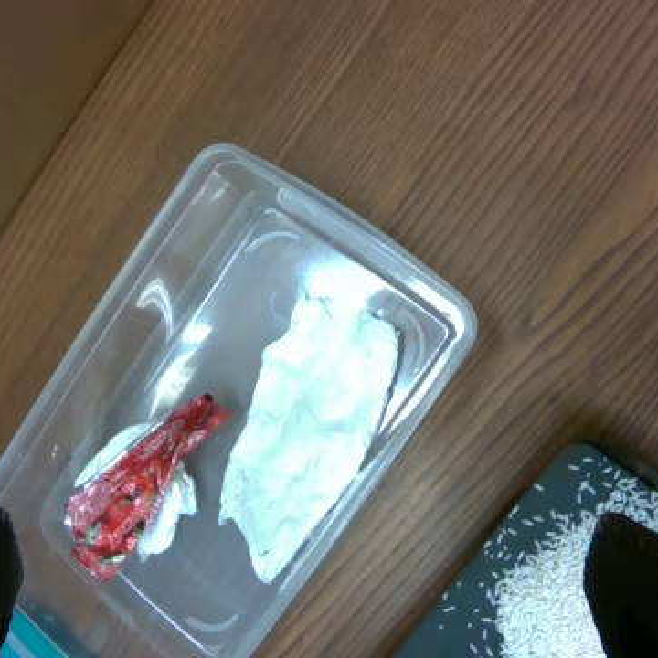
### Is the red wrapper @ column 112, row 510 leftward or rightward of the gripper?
Left

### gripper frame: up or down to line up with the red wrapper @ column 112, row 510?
Down

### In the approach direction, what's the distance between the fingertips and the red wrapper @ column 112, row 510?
24.0 cm

